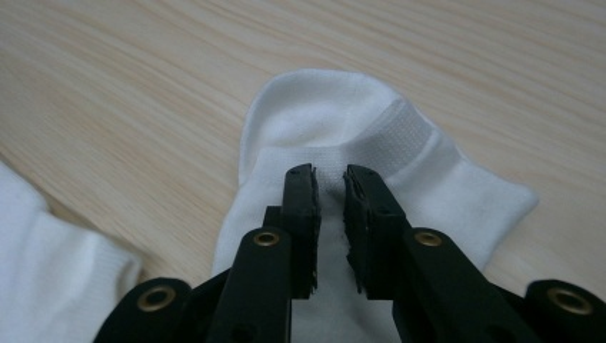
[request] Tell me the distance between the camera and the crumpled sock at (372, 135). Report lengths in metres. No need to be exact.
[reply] It's roughly 0.10 m from the lens.
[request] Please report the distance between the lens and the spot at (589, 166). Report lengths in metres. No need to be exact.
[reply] Maybe 0.12 m.
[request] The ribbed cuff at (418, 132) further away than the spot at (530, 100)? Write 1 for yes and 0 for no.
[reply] 0
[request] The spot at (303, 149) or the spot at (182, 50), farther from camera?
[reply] The more distant is the spot at (182, 50).
